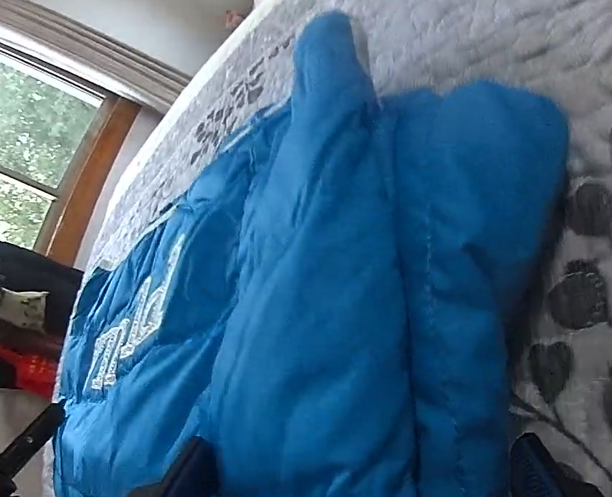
Relative to the camera, the jacket seen at (333, 334) sits at a depth of 9.1 cm.
Looking through the camera, the spot at pixel (19, 84) is about 190.2 cm away.
Between the spot at pixel (2, 140) and the spot at pixel (38, 338), the one that lies farther from the camera is the spot at pixel (2, 140).
